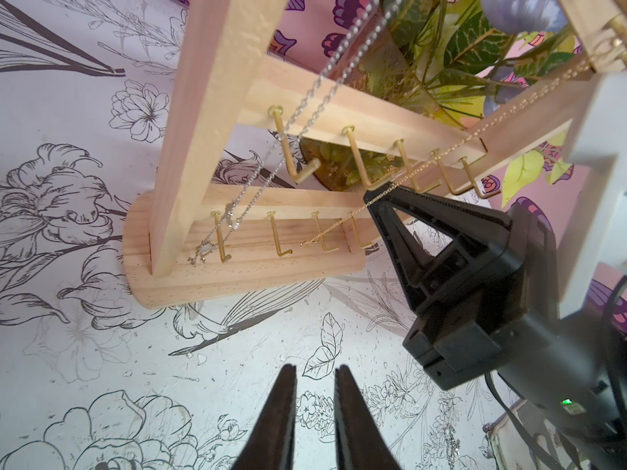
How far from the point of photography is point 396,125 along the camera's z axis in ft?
0.446

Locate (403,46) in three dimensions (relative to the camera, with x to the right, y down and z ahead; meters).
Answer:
(0.083, -0.164, 0.240)

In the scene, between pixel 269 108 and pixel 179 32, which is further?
pixel 179 32

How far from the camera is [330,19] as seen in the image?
14.99 inches

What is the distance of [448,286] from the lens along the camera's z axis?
145mm

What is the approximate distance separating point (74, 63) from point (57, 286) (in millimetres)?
187

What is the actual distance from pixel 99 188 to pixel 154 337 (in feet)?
0.390

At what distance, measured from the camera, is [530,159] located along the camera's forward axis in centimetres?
25.6

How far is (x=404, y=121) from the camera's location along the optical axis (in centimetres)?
14.1

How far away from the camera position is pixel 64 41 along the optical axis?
0.771ft

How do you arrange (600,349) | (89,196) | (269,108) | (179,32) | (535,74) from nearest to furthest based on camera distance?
(269,108) < (600,349) < (535,74) < (89,196) < (179,32)

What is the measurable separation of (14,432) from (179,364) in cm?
8.5

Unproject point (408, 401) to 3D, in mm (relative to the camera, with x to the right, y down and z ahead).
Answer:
(112, 184, 313)

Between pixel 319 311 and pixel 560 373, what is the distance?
0.649 ft

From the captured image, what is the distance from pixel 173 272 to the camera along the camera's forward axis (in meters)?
0.211

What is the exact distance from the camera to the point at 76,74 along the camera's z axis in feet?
0.760

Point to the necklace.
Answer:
(437, 155)

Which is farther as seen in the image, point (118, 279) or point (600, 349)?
point (118, 279)

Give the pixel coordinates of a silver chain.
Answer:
(315, 85)
